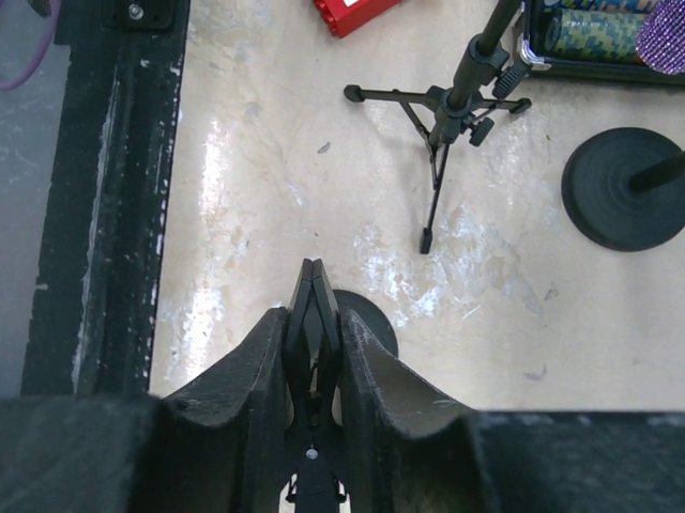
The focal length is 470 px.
need distance point (656, 226) to point (345, 253)
Measure in centimetres.
Around 26.4 centimeters
In this picture, how far from the camera is point (629, 79)? Measure in centimetres.
Around 41.3 centimeters
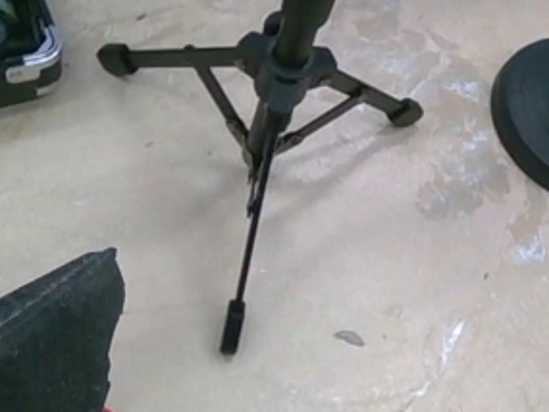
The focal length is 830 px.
need distance point (494, 411) to point (133, 307)
Measure in centimetres.
Around 17.2 centimeters
In this picture, how far from the camera is point (494, 411)? Measure in centimetres.
Around 38.7 centimeters
